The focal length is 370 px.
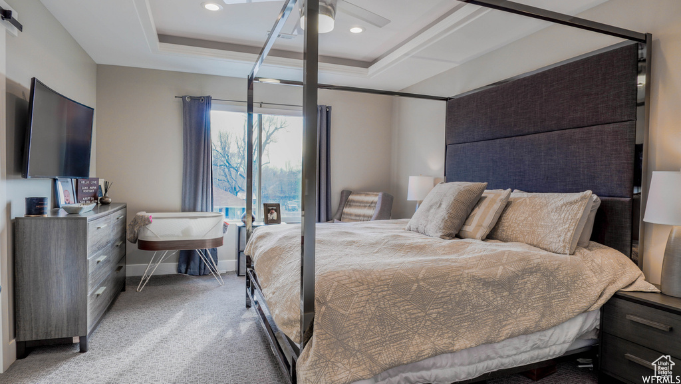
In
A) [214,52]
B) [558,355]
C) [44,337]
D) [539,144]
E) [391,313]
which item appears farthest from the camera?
[214,52]

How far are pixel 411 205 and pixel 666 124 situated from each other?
288cm

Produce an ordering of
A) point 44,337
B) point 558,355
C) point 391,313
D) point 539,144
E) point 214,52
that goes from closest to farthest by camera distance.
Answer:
point 391,313
point 558,355
point 44,337
point 539,144
point 214,52

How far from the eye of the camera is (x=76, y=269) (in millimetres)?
2402

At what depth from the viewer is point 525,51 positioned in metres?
3.14

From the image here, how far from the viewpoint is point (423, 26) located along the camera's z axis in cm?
348

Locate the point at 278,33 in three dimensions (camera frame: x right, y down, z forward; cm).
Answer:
(-40, -101, 234)

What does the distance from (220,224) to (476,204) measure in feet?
8.26

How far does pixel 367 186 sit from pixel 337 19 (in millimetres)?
2538

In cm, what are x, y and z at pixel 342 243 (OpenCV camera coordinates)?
(1, 32, 229)

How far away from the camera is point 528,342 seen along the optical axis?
184 cm

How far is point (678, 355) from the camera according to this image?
1.73 meters

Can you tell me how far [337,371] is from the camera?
1.42 m

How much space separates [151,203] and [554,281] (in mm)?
4166

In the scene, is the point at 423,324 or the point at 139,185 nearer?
the point at 423,324

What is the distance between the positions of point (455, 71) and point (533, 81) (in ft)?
4.21

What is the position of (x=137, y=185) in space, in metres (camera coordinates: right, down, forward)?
(-2.38, -0.08, 4.30)

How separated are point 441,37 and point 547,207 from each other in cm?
176

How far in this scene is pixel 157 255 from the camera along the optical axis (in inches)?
172

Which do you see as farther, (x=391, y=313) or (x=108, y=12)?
(x=108, y=12)

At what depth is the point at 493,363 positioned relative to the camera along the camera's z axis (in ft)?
5.81

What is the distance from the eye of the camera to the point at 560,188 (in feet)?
8.61

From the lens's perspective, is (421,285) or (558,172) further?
(558,172)
